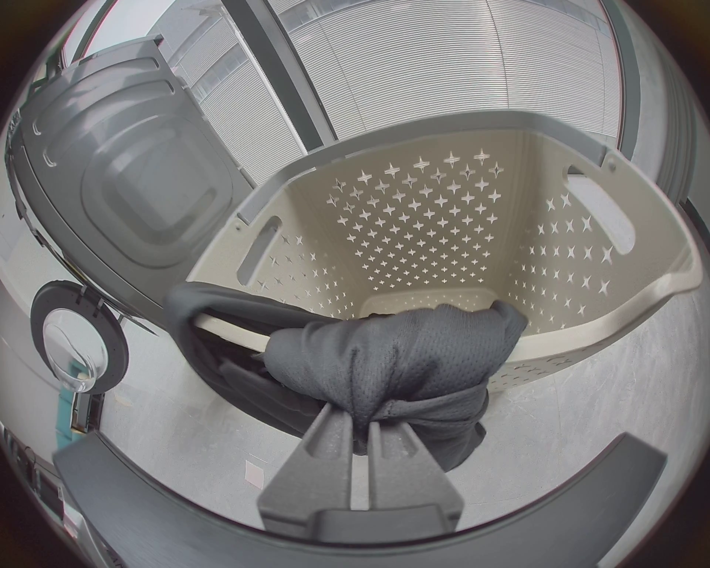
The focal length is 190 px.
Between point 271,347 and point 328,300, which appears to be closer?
point 271,347

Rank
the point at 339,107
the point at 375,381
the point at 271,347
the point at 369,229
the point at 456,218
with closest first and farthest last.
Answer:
the point at 375,381 → the point at 271,347 → the point at 456,218 → the point at 369,229 → the point at 339,107

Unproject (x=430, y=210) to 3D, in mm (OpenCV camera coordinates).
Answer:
(114, -113, 272)

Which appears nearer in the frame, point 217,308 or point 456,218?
point 217,308

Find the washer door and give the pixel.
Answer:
[78, 348]

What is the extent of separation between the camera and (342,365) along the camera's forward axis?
0.079 metres

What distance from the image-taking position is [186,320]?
0.094m

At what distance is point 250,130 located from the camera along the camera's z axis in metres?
0.577

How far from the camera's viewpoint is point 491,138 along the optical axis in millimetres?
166

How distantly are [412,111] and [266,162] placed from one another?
0.618m

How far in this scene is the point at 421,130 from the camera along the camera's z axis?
0.186 m

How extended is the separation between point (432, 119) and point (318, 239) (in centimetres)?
24.4

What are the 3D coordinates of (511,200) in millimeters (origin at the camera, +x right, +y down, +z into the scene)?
(219, -117, 210)

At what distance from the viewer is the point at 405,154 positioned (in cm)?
21.4

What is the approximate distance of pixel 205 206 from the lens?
30.3 cm

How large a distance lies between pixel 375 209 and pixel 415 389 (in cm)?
27.0

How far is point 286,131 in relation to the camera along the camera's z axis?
578 mm

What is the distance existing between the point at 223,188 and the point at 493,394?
2.210 ft

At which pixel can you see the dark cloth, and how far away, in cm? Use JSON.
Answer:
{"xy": [392, 361], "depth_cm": 7.3}
